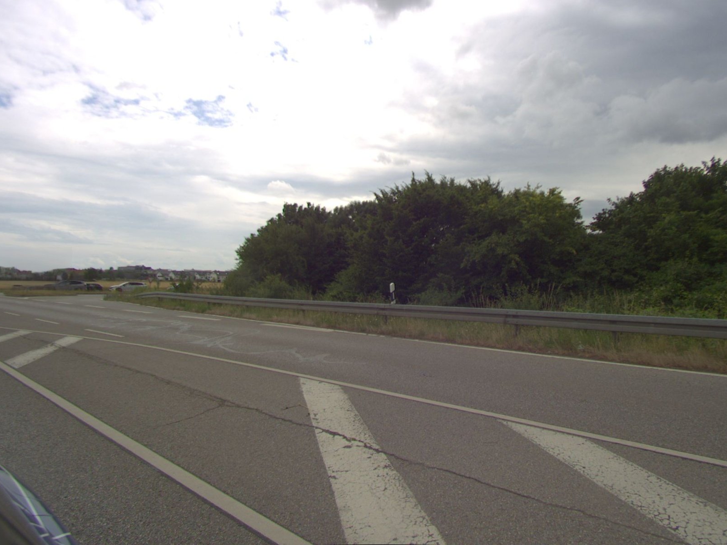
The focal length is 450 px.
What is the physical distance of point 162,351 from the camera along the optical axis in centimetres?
943

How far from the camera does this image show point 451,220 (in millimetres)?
20927

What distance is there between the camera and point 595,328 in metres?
8.41

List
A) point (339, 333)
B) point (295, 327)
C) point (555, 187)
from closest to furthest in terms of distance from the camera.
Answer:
point (339, 333) → point (295, 327) → point (555, 187)

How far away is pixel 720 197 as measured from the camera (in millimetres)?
16607

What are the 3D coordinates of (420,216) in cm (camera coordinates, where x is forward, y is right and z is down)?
(2135, 272, -257)

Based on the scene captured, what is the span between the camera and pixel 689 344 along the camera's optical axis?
7.66m

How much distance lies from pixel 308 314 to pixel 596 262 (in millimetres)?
11314

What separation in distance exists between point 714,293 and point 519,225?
7.24 metres

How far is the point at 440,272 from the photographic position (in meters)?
20.8

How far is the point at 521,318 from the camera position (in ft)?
31.5

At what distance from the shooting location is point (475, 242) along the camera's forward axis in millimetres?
19031

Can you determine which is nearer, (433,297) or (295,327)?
(295,327)

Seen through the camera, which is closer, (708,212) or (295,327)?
(295,327)

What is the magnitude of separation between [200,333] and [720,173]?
1984 cm

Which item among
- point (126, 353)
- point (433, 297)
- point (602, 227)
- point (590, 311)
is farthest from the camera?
point (602, 227)

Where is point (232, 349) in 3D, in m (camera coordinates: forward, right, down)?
(9.80, -2.77, 1.59)

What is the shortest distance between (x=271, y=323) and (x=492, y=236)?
38.8 feet

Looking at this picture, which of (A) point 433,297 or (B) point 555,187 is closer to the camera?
(A) point 433,297

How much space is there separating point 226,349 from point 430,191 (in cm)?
1480

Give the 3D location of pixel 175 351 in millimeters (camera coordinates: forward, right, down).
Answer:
(9366, -3804, 1561)

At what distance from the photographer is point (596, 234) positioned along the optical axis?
20.2m

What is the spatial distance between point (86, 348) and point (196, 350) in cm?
258
